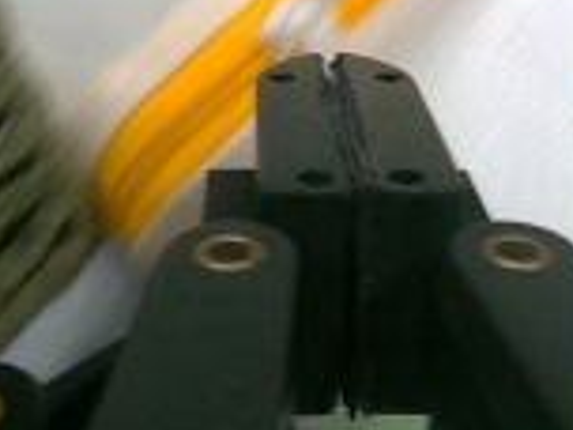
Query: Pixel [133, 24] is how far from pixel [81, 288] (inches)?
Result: approx. 2.1 in
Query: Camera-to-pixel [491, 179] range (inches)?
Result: approx. 5.7 in
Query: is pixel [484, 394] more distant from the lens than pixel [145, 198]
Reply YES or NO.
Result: NO
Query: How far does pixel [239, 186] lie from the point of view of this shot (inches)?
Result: approx. 3.9 in
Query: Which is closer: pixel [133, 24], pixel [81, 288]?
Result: pixel [81, 288]
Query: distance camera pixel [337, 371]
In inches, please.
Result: approx. 3.5 in
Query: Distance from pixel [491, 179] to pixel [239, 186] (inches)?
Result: approx. 2.5 in
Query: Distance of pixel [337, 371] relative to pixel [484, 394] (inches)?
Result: approx. 1.0 in
